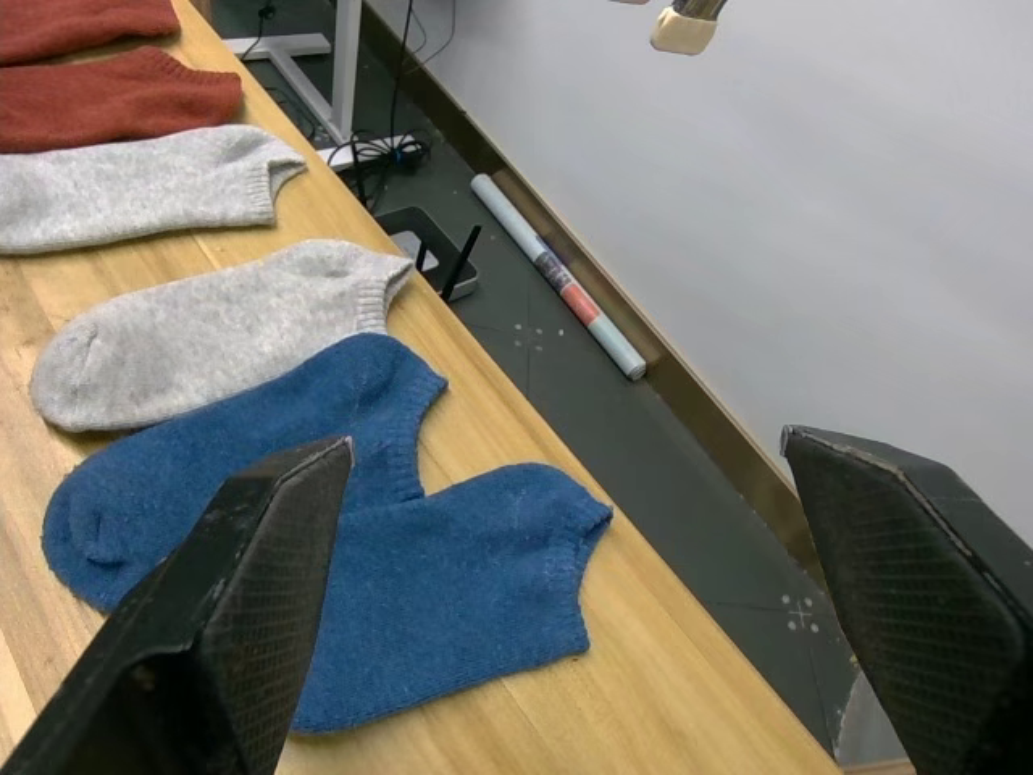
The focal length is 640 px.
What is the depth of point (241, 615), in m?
0.064
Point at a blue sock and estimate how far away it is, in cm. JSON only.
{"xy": [454, 588], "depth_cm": 27.5}
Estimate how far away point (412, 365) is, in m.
0.327
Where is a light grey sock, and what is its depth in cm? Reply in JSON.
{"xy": [155, 354], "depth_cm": 28.7}
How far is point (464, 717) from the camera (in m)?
0.251
